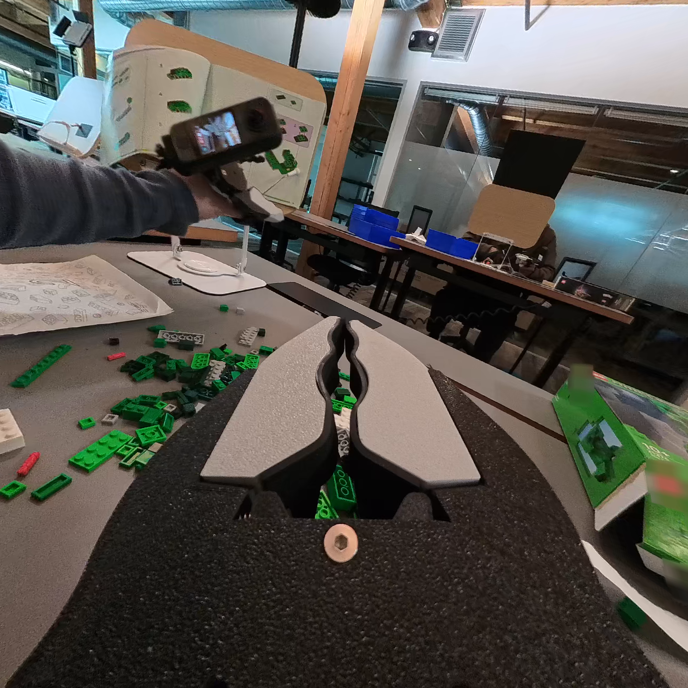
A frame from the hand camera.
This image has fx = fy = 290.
range the point at [51, 90] to the point at [38, 536] (feet): 26
excess range of the point at [51, 90] relative to the point at [543, 597] (feet): 16
distance from the point at [613, 338] to the point at [491, 163] (feet): 8
far object the point at [38, 536] vs the point at [210, 242]: point at [210, 242]
